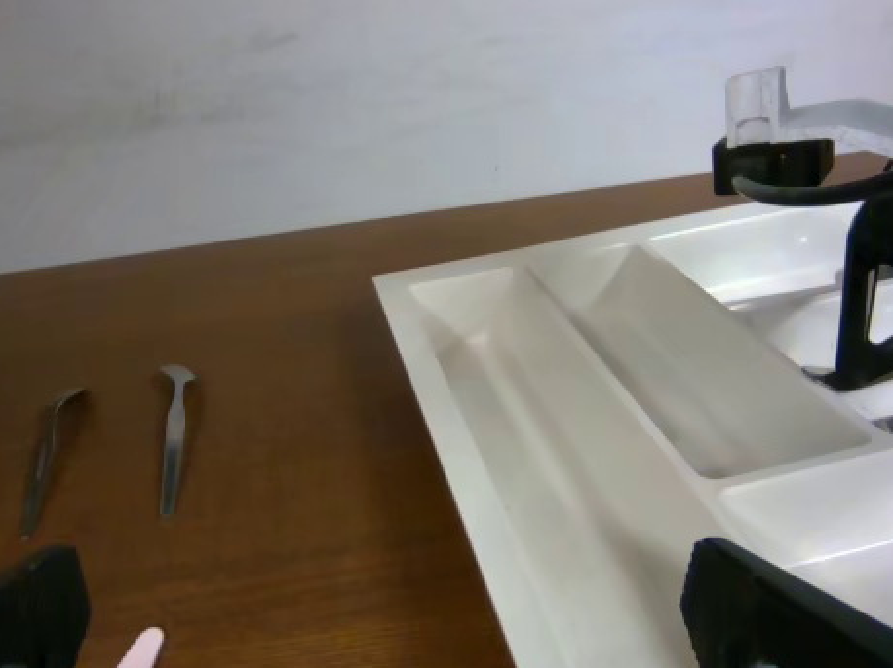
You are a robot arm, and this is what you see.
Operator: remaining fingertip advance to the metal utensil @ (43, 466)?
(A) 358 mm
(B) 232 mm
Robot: (B)
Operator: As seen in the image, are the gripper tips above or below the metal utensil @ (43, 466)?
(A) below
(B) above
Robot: (A)
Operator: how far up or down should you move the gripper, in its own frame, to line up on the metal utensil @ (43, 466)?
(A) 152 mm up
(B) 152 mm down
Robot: (B)
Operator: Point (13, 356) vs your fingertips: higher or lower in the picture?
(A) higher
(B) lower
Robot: (A)
